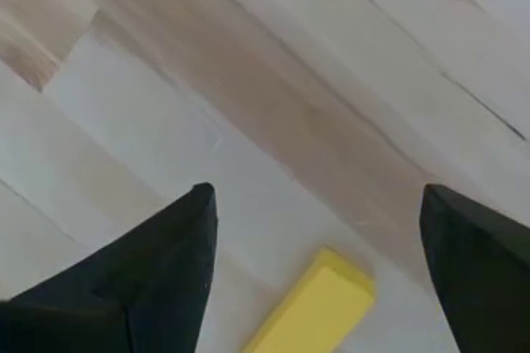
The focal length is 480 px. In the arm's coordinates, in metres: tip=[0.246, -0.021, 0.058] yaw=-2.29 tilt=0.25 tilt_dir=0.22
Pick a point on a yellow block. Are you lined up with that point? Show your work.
Yellow block: pixel (331, 299)
Going straight down, the gripper lands at: (341, 139)
Offset right in the image ≈ 0.000 m
Offset up in the image ≈ -0.059 m
Image right, in the arm's axes = (cos(yaw), sin(yaw)) = (cos(-2.29), sin(-2.29)) = (-0.659, -0.752)
Image up, in the arm's axes = (-sin(yaw), cos(yaw)) = (0.752, -0.659)
Move = offset right · image right + offset up · image up = 0.000 · (-0.659, -0.752) + (-0.059) · (0.752, -0.659) = (-0.044, 0.039) m
New position = tip + move = (0.246, -0.021) + (-0.044, 0.039) = (0.202, 0.018) m
Distance to move = √((-0.044)² + 0.039²) = 0.059 m
Lined up (within 0.02 m)? 0.059 ≥ 0.02, so no
